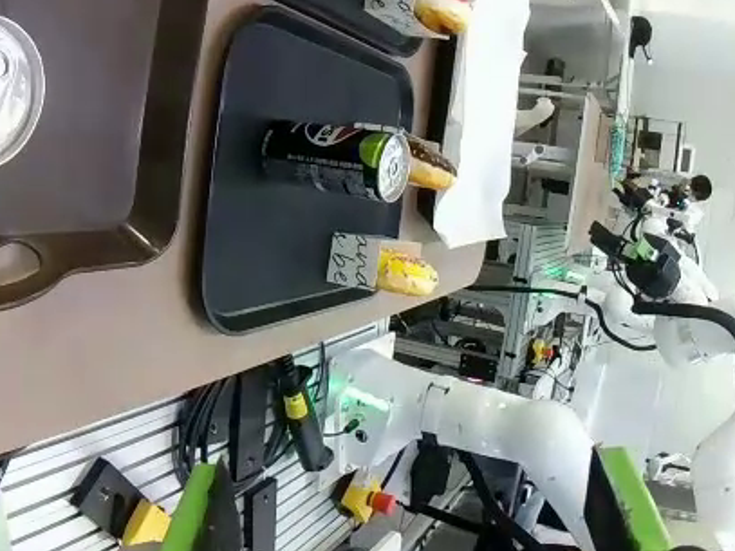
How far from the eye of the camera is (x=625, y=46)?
3179mm

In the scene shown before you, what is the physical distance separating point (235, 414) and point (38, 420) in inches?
17.25

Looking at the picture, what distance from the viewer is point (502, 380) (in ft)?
8.901

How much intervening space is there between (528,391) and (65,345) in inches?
102.37

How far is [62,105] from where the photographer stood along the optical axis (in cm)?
33.7

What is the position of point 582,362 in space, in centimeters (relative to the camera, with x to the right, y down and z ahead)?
(100.0, 41.0, 292.9)

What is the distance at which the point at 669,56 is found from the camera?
4116mm

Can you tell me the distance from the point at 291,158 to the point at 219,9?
0.125 metres

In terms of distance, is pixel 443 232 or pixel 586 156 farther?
pixel 586 156

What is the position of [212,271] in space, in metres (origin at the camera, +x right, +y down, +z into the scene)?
(-0.119, -0.002, 0.491)

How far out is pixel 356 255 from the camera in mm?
640

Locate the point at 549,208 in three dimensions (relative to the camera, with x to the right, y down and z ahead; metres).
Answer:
(0.833, -0.305, 2.906)

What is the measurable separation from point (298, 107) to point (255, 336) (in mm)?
202

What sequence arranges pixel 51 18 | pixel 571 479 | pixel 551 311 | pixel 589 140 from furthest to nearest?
pixel 551 311, pixel 589 140, pixel 571 479, pixel 51 18

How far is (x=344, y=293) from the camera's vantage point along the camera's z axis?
0.694 m

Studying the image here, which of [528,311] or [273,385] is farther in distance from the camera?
[528,311]

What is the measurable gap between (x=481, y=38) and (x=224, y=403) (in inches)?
23.23

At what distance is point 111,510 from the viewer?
0.606m

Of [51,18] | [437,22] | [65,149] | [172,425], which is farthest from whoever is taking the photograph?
[172,425]

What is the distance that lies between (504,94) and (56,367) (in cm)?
81.4

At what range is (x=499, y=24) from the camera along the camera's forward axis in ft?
2.957

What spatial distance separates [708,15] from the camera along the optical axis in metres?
3.882
